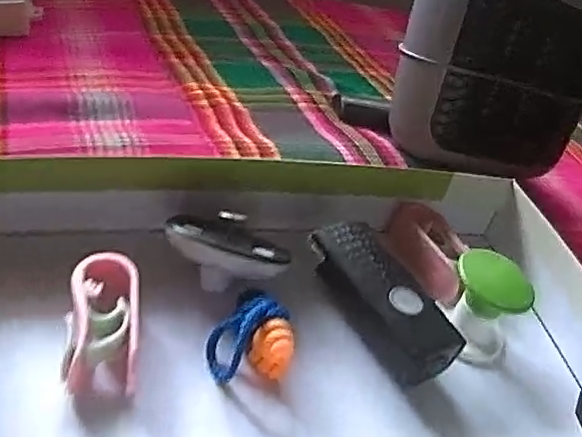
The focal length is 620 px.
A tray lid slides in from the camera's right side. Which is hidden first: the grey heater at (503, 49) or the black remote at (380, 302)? the grey heater
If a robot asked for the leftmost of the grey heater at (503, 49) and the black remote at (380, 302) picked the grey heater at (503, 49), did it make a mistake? yes
